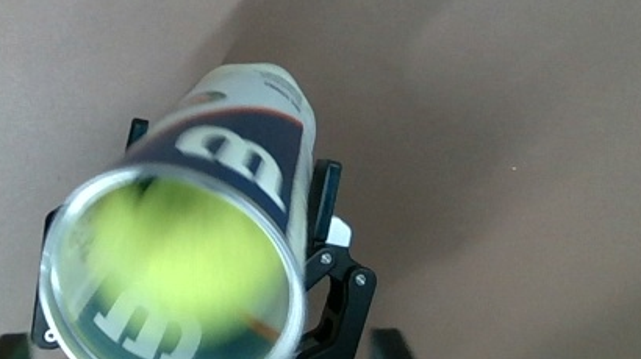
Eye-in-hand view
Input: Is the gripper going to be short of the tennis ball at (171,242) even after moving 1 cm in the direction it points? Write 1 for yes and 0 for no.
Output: 1
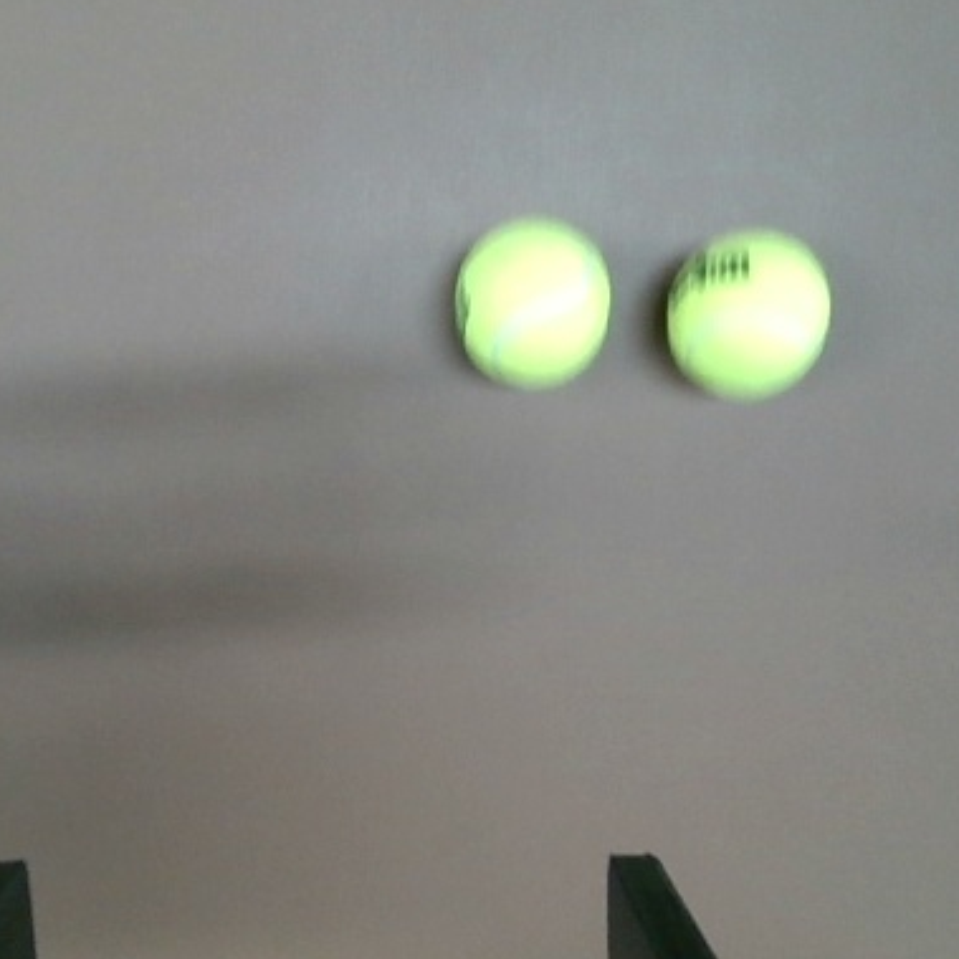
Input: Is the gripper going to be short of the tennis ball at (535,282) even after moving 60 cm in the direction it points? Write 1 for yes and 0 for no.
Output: 0
